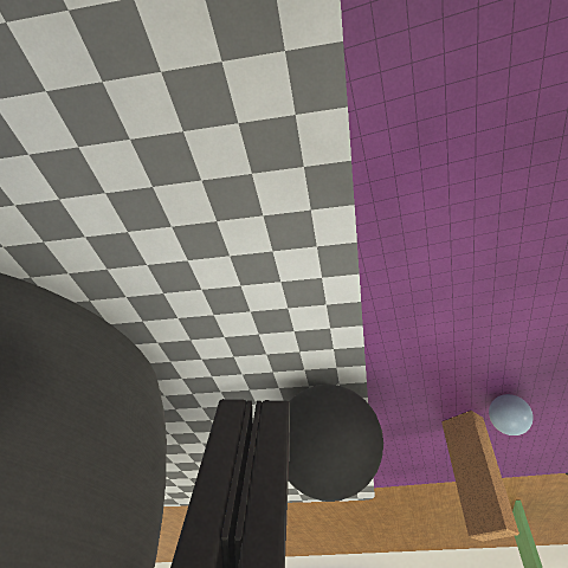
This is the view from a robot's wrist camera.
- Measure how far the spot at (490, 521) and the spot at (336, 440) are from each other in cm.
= 11.6
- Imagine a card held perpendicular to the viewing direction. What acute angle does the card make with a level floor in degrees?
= 47
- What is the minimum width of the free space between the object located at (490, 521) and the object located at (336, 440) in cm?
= 6.4
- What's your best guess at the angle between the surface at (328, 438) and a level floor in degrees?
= 68
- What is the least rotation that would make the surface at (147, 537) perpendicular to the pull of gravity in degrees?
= 88
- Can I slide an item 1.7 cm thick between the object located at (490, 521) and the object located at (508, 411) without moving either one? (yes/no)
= no
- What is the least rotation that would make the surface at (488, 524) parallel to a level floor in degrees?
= 90
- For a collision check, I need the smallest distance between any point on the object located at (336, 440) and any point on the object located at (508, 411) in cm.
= 7.6
